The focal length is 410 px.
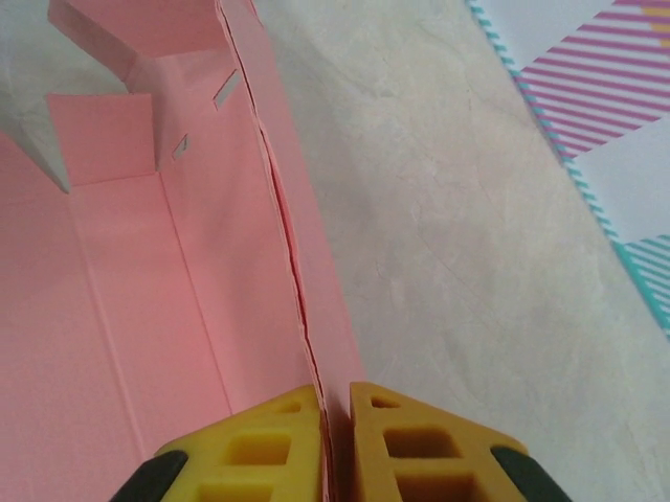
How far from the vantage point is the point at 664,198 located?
311mm

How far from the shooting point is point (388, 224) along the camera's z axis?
9.69 inches

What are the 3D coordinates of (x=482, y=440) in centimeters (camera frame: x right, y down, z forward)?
(2.4, 3.0, 6.5)

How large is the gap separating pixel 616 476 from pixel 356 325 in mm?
223

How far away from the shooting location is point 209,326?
190 millimetres

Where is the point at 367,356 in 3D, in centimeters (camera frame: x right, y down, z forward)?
(2.0, 5.6, 22.2)

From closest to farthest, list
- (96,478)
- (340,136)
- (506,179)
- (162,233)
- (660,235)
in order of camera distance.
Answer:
(96,478) → (162,233) → (340,136) → (506,179) → (660,235)

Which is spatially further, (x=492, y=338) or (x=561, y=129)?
(x=561, y=129)

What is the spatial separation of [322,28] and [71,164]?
0.555 ft

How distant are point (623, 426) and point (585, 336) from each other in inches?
2.73

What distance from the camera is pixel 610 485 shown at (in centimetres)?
27.7

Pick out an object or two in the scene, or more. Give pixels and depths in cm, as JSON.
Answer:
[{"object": "box", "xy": [156, 314], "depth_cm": 18.4}]

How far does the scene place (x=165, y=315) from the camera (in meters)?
0.185

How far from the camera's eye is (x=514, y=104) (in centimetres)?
31.8

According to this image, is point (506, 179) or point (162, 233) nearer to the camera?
point (162, 233)

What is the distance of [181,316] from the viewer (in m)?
0.188

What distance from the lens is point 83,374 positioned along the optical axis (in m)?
0.167

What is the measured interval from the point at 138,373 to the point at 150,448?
0.031 metres
